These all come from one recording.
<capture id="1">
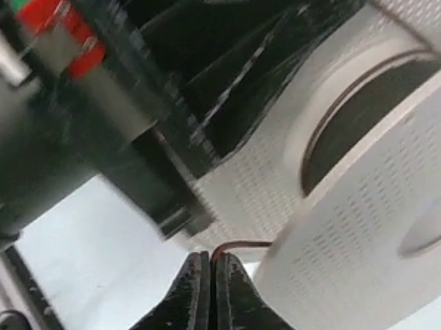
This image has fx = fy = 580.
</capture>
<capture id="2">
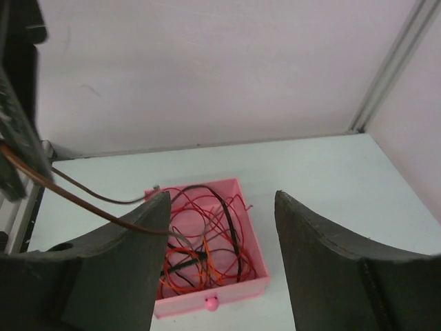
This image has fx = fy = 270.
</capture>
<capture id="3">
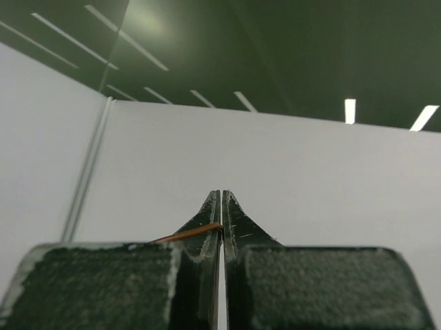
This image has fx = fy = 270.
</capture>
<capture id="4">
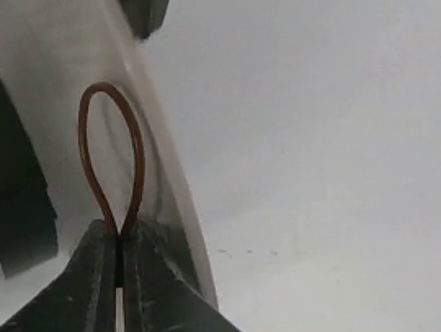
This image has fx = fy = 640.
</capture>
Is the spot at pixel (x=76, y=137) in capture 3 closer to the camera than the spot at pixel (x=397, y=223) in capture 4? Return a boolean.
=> false
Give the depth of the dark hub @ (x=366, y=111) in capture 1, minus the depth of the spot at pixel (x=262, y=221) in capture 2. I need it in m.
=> -0.250 m
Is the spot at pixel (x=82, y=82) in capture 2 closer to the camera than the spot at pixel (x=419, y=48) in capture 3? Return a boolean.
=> true
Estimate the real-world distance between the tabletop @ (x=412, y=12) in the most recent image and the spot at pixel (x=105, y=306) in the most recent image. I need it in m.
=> 0.359 m
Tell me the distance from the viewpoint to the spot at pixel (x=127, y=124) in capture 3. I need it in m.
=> 0.791 m
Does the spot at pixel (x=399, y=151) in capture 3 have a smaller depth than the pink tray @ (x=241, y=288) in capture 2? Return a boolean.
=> false
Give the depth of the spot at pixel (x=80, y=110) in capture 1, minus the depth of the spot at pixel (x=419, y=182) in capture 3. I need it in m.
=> -0.350 m
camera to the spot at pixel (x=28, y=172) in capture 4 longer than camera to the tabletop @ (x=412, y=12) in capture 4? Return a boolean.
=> false
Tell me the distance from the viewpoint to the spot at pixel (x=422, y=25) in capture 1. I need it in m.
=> 0.229 m
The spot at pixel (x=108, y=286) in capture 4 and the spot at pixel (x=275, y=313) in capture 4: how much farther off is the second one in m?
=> 0.255 m
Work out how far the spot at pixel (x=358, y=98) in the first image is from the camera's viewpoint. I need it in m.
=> 0.220 m
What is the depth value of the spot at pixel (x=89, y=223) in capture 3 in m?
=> 0.778 m
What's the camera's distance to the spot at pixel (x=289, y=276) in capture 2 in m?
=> 0.119 m
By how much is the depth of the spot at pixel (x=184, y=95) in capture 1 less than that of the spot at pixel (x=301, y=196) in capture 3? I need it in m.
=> 0.382 m
